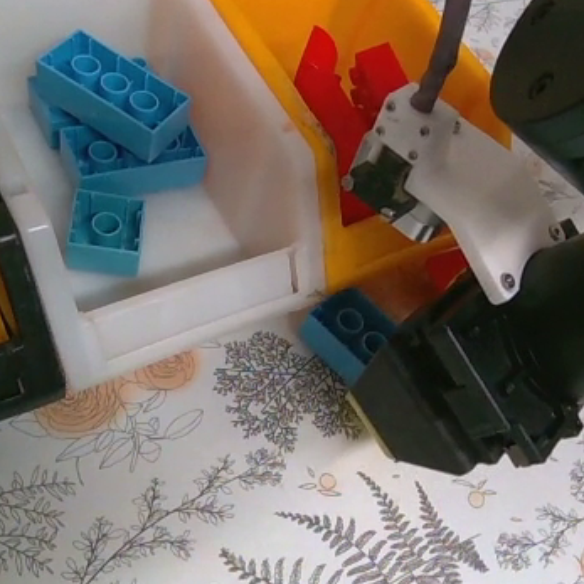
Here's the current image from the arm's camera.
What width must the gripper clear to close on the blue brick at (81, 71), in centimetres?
3.6 centimetres.
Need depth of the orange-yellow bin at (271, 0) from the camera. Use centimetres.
35.6 centimetres.
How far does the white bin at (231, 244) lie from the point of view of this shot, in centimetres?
33.3 centimetres.
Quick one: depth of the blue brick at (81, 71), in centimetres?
29.5 centimetres.
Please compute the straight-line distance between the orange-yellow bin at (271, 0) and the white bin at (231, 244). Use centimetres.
14.1 centimetres.
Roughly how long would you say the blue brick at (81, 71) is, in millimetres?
68 millimetres.
